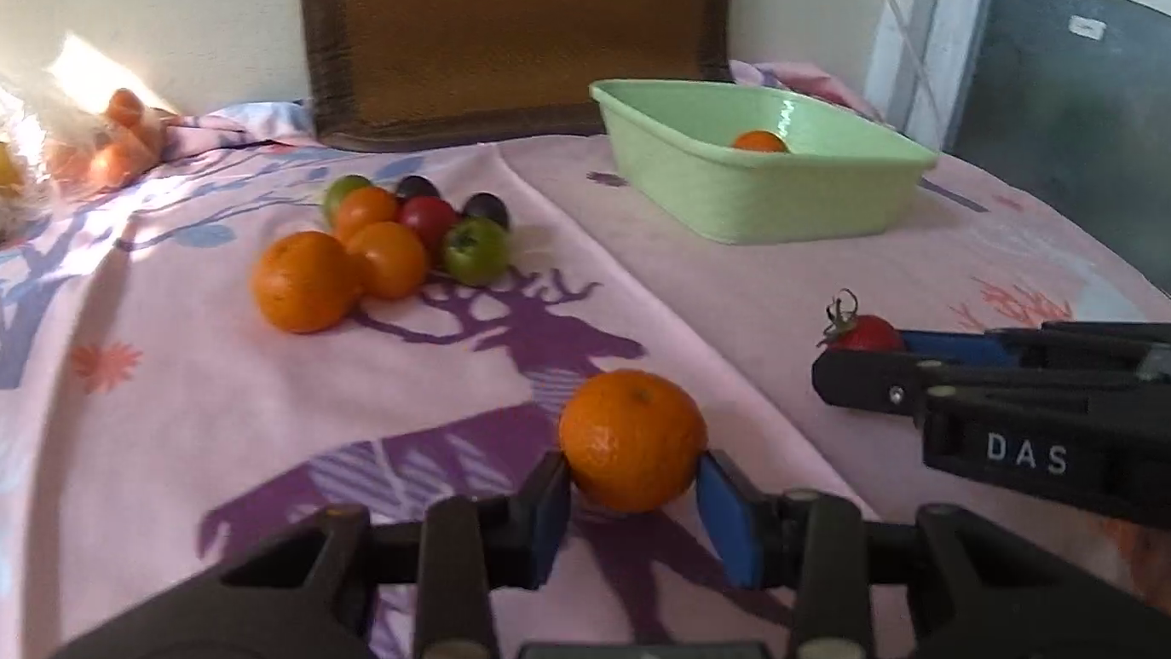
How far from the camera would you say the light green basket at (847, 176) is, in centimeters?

Roughly 30.9 centimeters.

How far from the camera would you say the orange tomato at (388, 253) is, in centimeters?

Roughly 23.4 centimeters.

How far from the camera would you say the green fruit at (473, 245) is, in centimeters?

Roughly 24.5 centimeters.

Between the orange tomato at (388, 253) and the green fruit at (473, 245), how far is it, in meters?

Roughly 0.034 meters.

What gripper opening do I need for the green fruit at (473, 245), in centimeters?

Roughly 2.7 centimeters.

